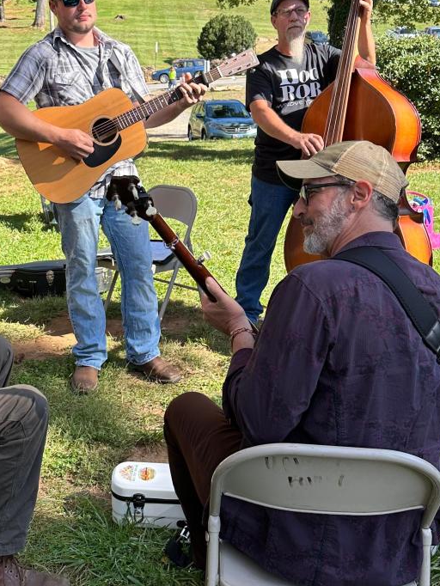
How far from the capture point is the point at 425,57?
1227cm

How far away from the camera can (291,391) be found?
1.97m

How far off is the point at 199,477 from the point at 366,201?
1073 millimetres

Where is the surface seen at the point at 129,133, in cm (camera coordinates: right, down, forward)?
(-52, -91, 419)

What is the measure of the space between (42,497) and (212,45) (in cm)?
2759

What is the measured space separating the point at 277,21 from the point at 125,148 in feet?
4.38

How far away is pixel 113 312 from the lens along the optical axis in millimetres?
5769

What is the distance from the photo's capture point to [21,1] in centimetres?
4404

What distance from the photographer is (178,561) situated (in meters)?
3.01

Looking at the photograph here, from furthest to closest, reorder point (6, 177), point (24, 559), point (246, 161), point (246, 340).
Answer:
point (246, 161) → point (6, 177) → point (24, 559) → point (246, 340)

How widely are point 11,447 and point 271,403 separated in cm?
116

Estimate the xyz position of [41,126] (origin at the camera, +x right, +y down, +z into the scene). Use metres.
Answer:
(-0.99, -0.92, 4.05)

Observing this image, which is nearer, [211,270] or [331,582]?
[331,582]

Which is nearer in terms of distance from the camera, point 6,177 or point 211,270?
point 211,270

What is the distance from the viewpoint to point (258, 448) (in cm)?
185

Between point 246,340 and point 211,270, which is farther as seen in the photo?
point 211,270

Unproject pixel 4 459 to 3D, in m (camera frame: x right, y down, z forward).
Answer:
(-0.77, 0.59, 2.71)

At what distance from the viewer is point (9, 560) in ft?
9.22

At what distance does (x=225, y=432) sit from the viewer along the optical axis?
2.59 m

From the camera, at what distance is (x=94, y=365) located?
4.49 metres

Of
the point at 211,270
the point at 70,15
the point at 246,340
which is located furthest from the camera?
the point at 211,270

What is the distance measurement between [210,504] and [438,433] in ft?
2.14

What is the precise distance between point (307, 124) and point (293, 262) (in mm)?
849
